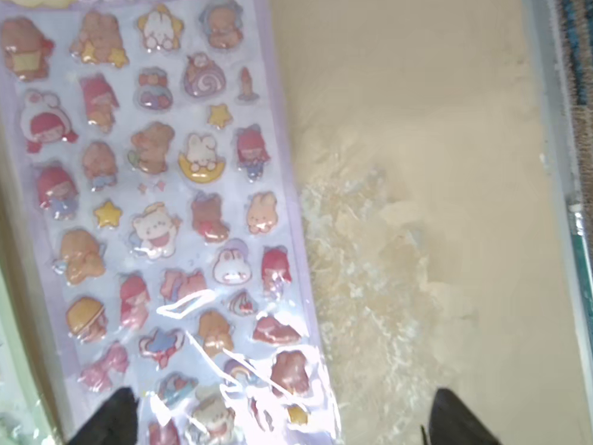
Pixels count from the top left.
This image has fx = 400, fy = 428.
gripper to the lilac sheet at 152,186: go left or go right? Left.
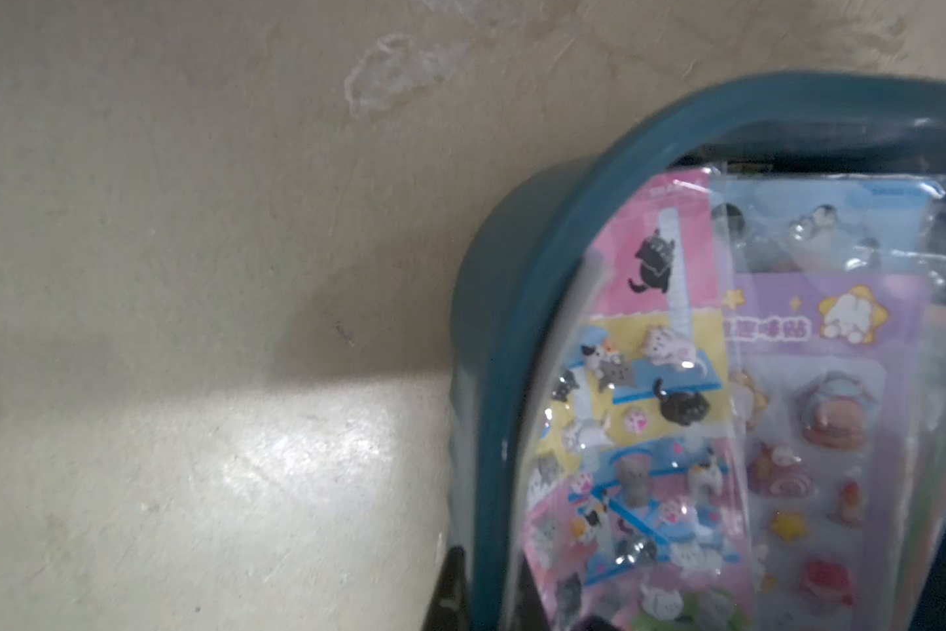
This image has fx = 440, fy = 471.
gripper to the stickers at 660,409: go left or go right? Right.
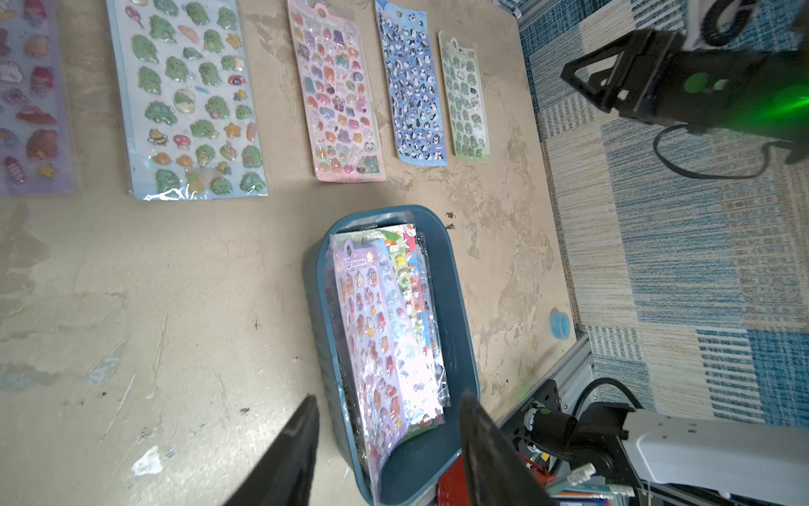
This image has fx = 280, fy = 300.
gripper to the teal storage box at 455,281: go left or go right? Right.
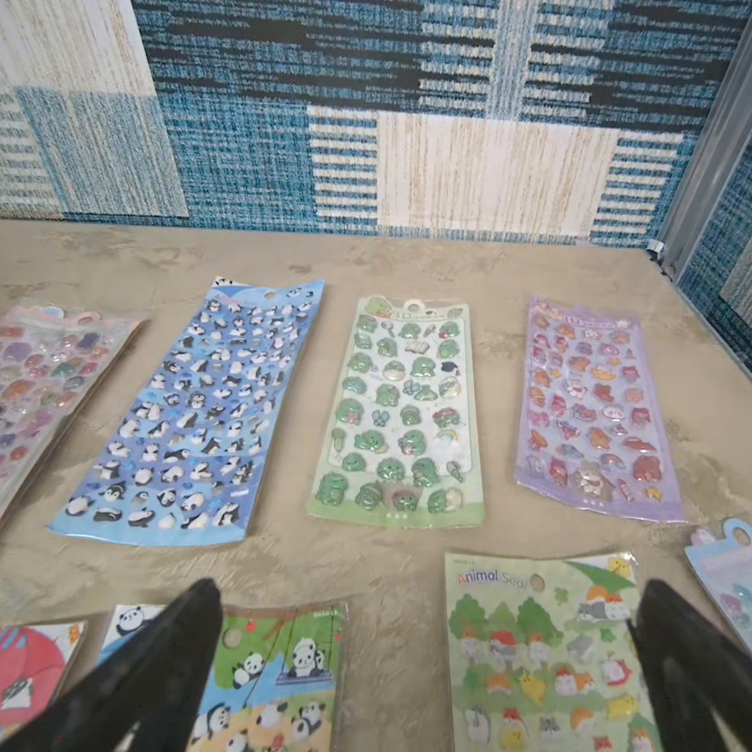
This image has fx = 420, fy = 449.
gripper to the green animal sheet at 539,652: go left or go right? Right.
